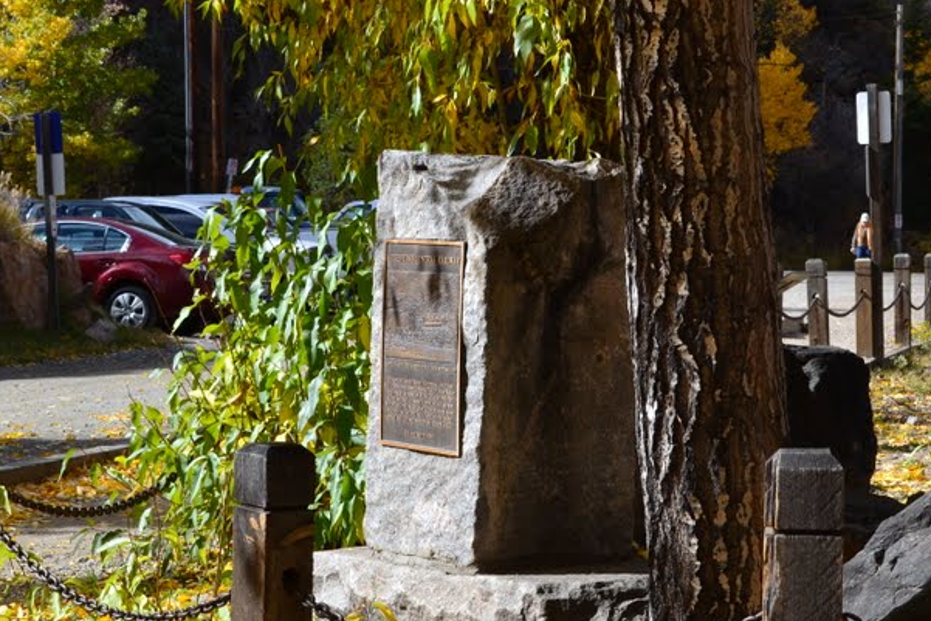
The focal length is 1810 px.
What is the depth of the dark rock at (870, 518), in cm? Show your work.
Opposite edges: (845, 557), (901, 501)
Actual span ≈ 37.2 cm
Span in the image = √((901 - 845)² + (557 - 501)²) = 79 px
Distance = focal length × actual span / span in the image = 1810 × 37.2 / 79 = 852.3 cm
